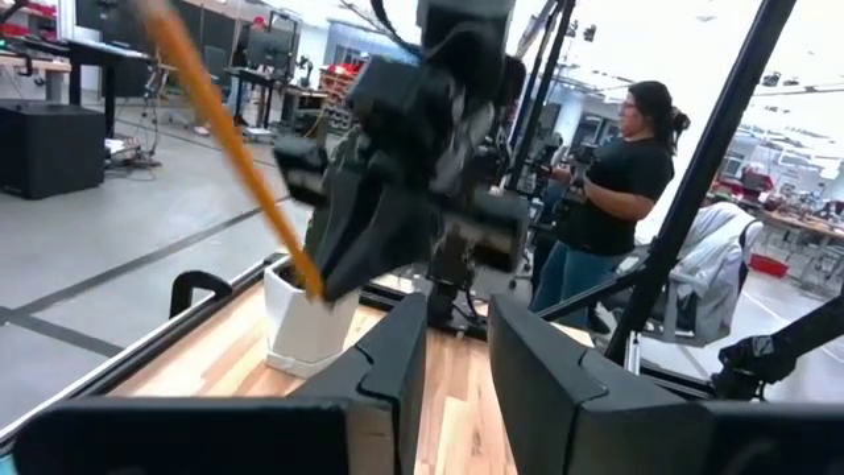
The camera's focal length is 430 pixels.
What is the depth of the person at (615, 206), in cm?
181.6
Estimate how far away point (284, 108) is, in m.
5.83
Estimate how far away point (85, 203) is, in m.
3.13
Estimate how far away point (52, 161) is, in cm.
305.8
